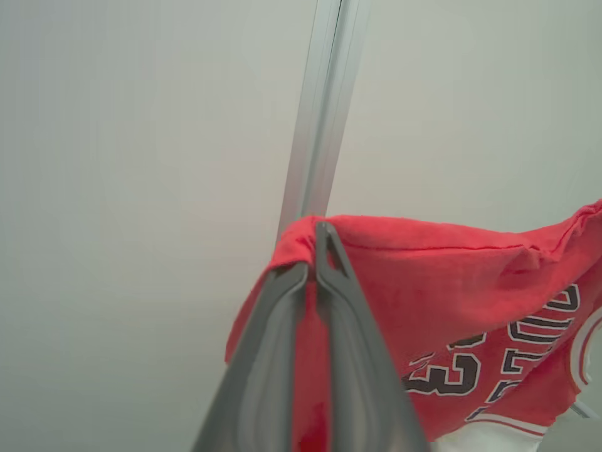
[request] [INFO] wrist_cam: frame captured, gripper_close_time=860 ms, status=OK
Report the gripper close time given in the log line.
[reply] The gripper close time is 860 ms.
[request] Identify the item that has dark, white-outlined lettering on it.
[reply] It is a piece of red fabric that looks like a garment, possibly a sports jersey.
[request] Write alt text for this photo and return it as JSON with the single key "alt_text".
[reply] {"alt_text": "Gray gripper fingers pinching a red cloth with dark, white-outlined lettering in front of a pale surface with a silvery strip."}
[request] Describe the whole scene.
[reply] A gripper with two blurry gray fingers is holding up a piece of red cloth with dark, white-outlined lettering. Behind it is a plain, pale surface crossed by a slightly tilted, silvery vertical strip.
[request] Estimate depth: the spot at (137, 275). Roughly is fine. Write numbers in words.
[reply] three hundred sixty-nine millimetres
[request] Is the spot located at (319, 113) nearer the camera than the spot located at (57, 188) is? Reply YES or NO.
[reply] NO
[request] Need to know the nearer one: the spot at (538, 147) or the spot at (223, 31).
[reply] the spot at (223, 31)
